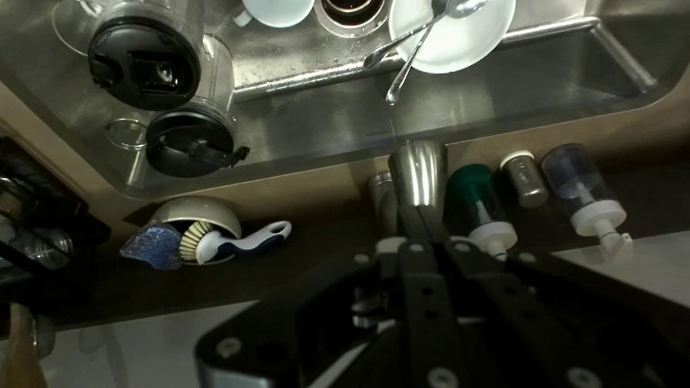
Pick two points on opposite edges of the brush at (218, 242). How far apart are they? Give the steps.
True span: about 13.6 cm
Edges: (180, 242), (280, 242)
Span in the image = 280 - 180 = 100 px
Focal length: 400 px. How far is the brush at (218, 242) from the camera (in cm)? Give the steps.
Distance = focal length * true span / span in the image = 400 * 13.6 / 100 = 54.4 cm
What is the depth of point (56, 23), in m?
0.475
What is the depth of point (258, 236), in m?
0.571
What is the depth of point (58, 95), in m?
0.460
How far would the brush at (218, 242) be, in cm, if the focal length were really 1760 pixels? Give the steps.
Distance = focal length * true span / span in the image = 1760 * 13.6 / 100 = 239.4 cm
